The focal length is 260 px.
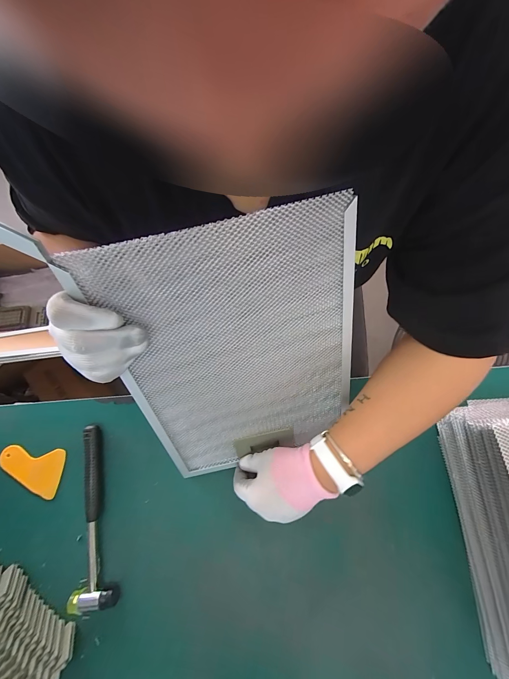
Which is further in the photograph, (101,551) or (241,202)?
(101,551)

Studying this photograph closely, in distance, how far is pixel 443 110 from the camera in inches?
6.86

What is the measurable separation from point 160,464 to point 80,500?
125 mm

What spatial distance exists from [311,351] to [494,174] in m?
0.21

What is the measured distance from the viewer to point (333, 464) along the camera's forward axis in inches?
11.41

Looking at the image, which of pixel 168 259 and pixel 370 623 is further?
pixel 370 623

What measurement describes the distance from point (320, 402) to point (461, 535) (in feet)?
0.94

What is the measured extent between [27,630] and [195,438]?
32.3 cm

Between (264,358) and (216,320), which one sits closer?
(216,320)

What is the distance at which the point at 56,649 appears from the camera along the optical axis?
343mm

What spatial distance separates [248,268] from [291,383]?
0.534 ft

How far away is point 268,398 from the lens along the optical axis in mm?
344

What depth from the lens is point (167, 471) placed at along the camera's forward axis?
413mm

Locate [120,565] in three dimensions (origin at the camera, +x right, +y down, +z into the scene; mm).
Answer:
(-195, 329, 384)

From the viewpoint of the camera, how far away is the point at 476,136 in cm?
17.3

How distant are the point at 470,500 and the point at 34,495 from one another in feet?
2.10

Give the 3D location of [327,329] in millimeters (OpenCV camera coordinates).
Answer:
(82, -11, 295)

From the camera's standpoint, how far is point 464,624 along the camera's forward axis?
361 millimetres

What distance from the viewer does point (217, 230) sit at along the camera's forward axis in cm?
21.4

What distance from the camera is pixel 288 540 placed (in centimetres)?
38.8

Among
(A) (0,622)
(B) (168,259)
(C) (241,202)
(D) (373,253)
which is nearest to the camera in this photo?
(B) (168,259)

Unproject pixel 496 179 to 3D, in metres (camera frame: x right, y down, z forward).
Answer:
(0.167, -0.110, 0.183)

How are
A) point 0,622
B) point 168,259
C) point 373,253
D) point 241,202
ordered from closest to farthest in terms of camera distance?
point 168,259, point 241,202, point 373,253, point 0,622
